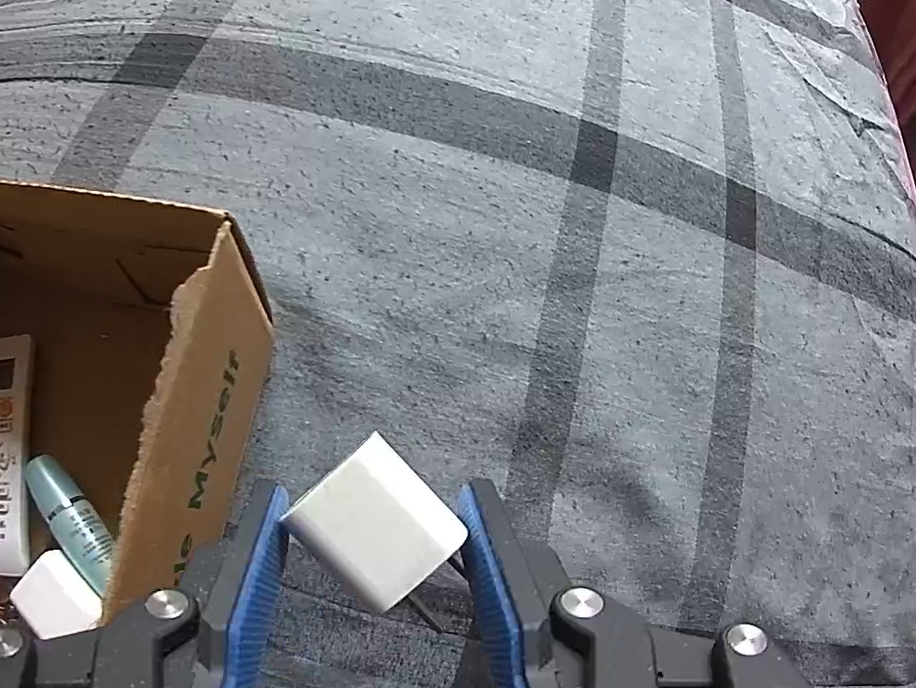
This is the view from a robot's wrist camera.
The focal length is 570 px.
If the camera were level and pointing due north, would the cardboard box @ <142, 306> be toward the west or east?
west

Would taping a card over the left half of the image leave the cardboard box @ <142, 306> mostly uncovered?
no

